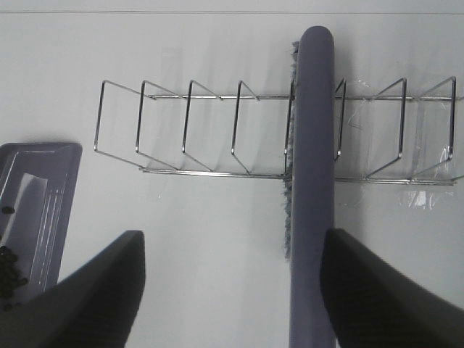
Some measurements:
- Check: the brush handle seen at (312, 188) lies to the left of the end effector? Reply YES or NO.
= NO
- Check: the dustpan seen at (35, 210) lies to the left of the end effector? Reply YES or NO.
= YES
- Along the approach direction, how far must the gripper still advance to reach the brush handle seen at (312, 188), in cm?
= 13.6
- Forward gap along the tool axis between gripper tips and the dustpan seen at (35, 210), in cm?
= 26.1
